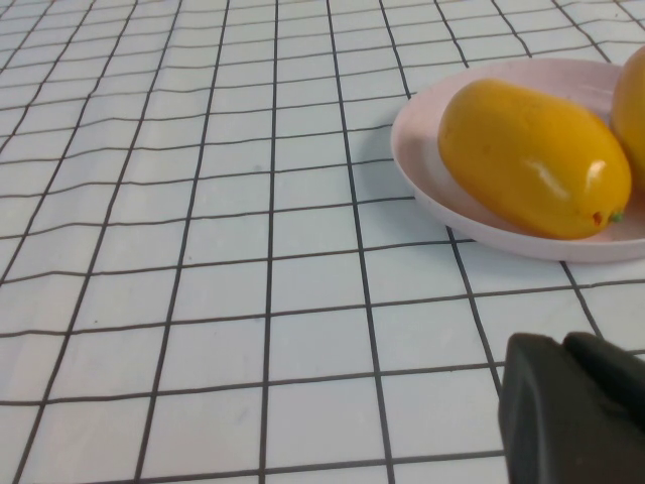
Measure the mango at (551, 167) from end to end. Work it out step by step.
Physical span ≈ 10.8 cm
Edges: (443, 113), (625, 204)
Span in pixels = √((625 - 443)² + (204 - 113)²) = 203 px
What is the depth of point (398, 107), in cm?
42.3
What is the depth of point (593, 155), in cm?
27.4
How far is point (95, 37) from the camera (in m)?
0.59
